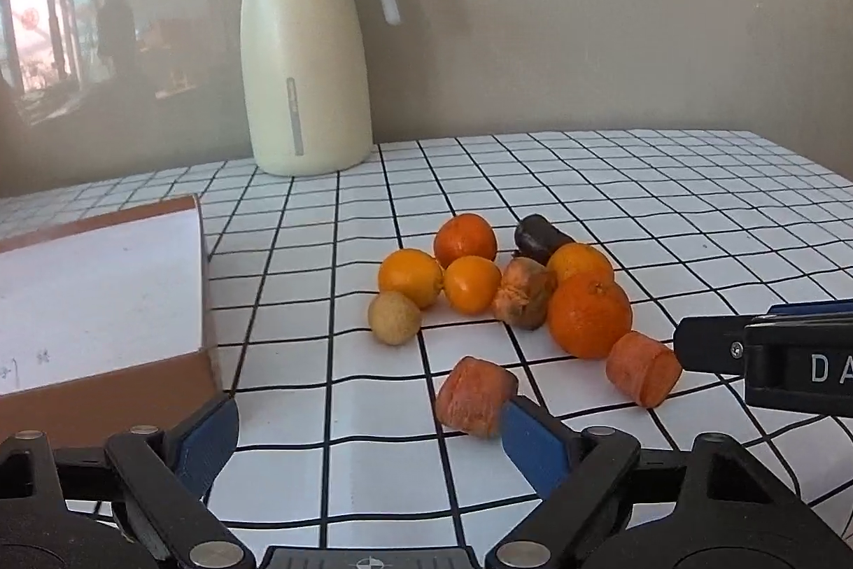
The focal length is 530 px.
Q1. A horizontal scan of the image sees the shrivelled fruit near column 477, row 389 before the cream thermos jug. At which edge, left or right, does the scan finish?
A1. left

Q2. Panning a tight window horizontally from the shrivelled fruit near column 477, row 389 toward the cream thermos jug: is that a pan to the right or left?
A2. left

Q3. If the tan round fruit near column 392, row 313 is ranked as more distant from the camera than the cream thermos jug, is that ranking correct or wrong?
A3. wrong

